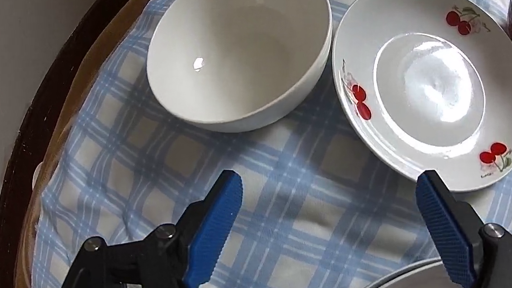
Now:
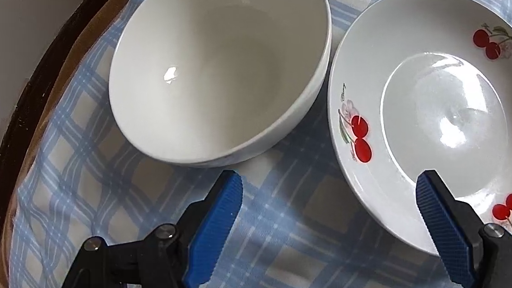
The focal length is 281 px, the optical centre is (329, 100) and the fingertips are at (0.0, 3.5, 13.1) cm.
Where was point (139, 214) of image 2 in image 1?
[174, 190]
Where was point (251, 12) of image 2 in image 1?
[263, 11]
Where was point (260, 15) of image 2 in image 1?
[271, 12]
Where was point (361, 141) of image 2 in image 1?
[362, 104]
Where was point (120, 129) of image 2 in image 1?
[164, 106]
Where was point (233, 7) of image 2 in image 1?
[248, 8]
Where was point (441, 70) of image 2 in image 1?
[421, 46]
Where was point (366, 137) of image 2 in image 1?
[365, 101]
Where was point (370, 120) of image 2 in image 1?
[366, 88]
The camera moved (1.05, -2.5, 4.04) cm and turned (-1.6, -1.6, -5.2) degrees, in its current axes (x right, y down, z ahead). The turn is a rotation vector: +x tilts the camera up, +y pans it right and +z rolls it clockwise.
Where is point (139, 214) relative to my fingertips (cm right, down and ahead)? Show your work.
In image 1: (174, 190)
Lens distortion: too large to triangulate
Depth by eye ≈ 14.7 cm
Right of the camera ≈ -13.0 cm
Down from the camera ≈ 7.8 cm
Offset = (right, down, depth) - fingertips = (-13.0, 7.8, 14.7) - (0.0, 3.5, 13.1) = (-13.0, 4.3, 1.6) cm
Between the fingers? no
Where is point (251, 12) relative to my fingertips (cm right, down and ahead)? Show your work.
In image 1: (263, 11)
Lens distortion: small
Corrected for the turn = (263, 11) rotated by (1.6, 1.6, 5.2) degrees = (279, -2)
Parallax in x = 279 - 251 = 28 px
Pixels from centre = 279 - 329 = -50 px
Depth = (focal length * move right - pixels from centre * move ahead) / parallax = (281 * 1.05 - (-50) * 4.04) / 28 = (295.05 - (-202)) / 28 = 497.05 / 28 = 17.8 cm
Right of the camera ≈ -5.3 cm
Down from the camera ≈ -5.9 cm
Offset = (right, down, depth) - fingertips = (-5.3, -5.9, 17.8) - (0.0, 3.5, 13.1) = (-5.3, -9.4, 4.7) cm
Between the fingers? no
